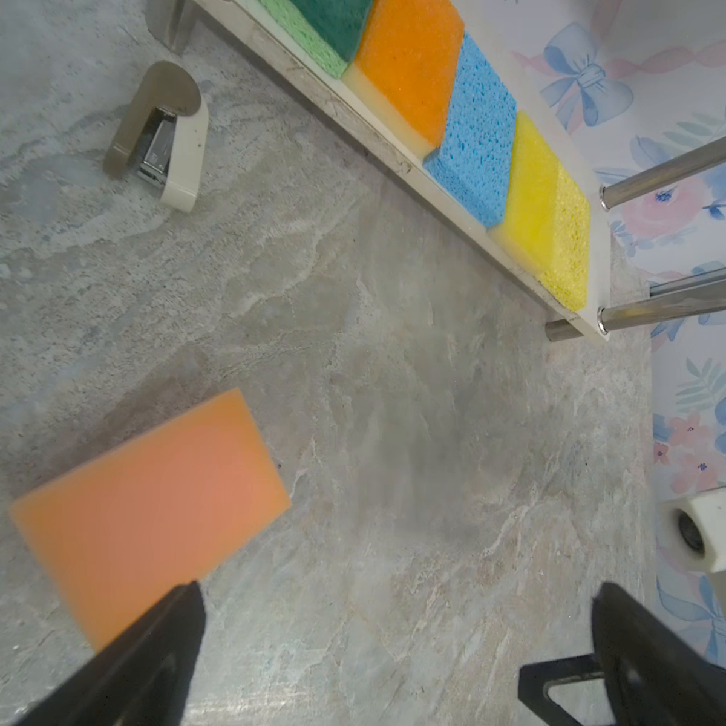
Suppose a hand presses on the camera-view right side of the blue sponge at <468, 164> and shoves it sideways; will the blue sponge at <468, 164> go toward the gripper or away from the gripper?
toward the gripper

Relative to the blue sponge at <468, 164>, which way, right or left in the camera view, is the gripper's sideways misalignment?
left

